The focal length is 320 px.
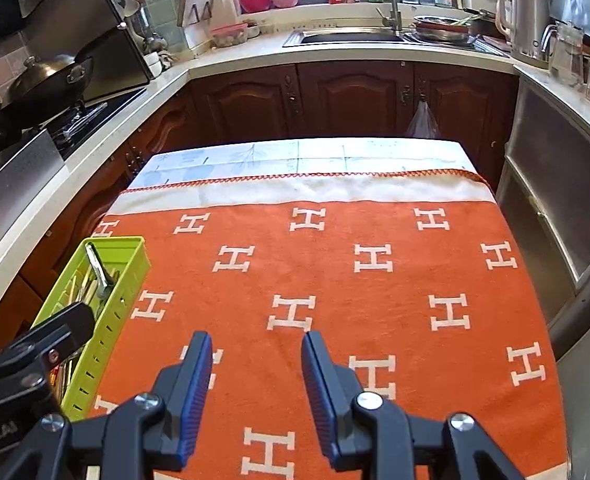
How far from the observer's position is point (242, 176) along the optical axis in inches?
21.09

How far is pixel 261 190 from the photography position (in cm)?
49.9

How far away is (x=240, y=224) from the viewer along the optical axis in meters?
0.45

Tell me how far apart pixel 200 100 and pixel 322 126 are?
0.42m

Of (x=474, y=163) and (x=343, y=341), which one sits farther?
(x=474, y=163)

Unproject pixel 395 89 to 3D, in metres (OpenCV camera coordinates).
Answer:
(0.325, -0.468, 0.891)

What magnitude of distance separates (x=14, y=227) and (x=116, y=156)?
0.977 feet

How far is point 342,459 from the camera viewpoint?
6.3 cm

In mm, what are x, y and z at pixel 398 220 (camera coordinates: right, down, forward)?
(140, -27, 418)

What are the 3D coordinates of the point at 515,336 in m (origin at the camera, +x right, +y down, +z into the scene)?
(0.245, 0.099, 0.276)

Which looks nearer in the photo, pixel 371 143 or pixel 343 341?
pixel 343 341

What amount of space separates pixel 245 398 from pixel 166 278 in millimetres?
197

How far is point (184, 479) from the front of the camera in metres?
0.21

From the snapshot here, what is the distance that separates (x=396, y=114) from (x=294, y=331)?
2.851 feet

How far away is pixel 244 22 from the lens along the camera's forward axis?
111.4 cm

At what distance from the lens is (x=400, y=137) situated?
1.00m

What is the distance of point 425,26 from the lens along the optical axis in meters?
0.90

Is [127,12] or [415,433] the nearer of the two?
[415,433]

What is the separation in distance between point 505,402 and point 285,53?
0.97 metres

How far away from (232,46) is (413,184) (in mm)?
1007

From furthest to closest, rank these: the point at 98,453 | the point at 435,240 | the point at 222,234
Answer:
the point at 222,234, the point at 435,240, the point at 98,453

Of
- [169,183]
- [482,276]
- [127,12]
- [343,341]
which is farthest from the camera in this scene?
[127,12]

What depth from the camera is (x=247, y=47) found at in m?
1.01
